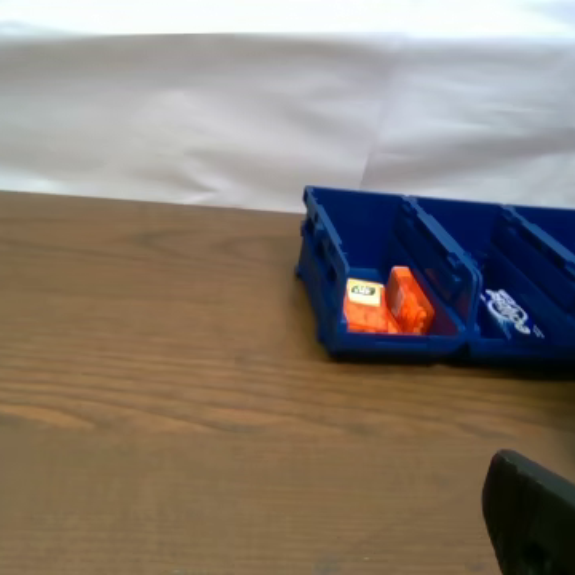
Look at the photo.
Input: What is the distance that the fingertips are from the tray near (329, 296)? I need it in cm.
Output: 31.0
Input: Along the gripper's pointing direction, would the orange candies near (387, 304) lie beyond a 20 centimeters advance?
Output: yes
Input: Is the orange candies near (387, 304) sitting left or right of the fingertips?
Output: right
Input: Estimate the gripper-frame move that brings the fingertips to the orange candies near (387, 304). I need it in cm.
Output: 11.3 right, 12.4 down, 30.7 forward
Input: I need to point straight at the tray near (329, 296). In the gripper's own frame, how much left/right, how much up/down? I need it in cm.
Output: 6.2 right, 10.7 down
